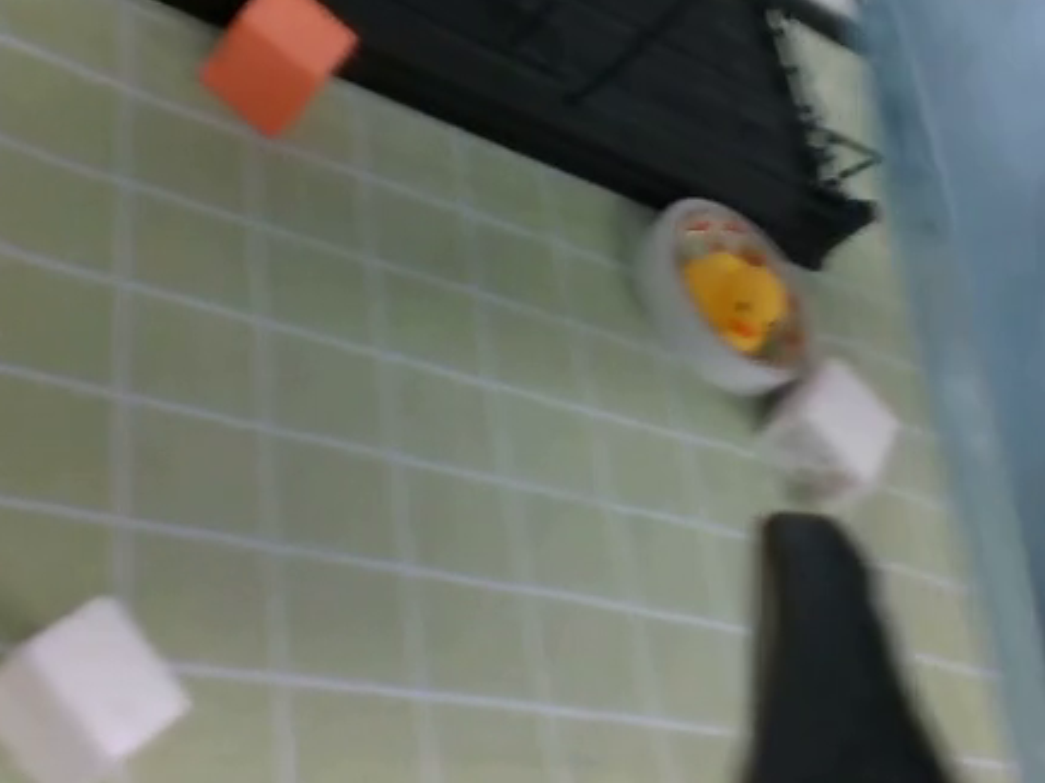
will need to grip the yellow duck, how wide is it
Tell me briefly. Close to 4.2 cm.
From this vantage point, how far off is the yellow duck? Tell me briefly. Looks like 61.4 cm.
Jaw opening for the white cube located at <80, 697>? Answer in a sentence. I'd estimate 4.1 cm.
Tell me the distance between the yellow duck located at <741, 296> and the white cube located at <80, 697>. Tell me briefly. 34.7 cm
